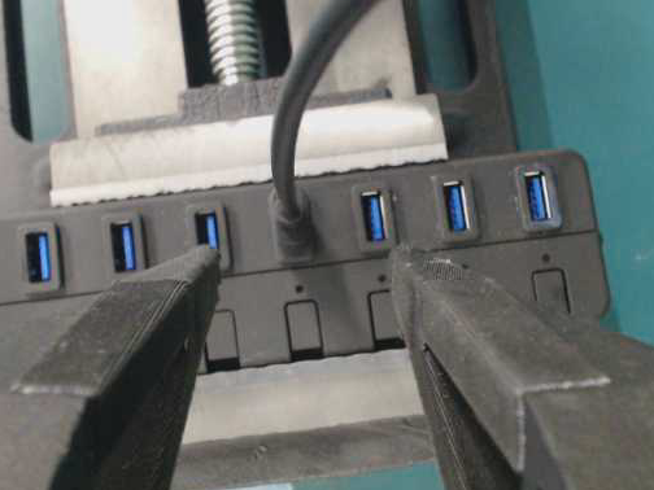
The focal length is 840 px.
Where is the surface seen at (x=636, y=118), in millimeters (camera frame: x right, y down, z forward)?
(100, -41, 275)

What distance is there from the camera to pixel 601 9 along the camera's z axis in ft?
0.920

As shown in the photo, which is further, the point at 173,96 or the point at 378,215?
the point at 173,96

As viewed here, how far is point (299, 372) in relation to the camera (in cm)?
20.6

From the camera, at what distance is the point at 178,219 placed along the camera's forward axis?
210 millimetres

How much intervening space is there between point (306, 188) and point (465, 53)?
0.315 feet

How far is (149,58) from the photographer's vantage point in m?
0.243

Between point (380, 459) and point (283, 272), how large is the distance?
52mm

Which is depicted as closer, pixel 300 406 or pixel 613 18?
pixel 300 406

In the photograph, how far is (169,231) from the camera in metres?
0.210

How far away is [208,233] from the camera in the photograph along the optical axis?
210 mm

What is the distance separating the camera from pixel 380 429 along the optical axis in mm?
206

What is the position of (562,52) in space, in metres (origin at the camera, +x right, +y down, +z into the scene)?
(0.077, -0.063, 0.279)

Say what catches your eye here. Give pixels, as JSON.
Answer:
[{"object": "USB", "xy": [292, 230]}]

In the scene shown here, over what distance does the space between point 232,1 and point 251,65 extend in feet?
0.061

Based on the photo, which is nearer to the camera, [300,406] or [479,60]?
[300,406]

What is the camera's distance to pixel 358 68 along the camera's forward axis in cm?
24.5

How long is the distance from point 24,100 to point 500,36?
6.16 inches
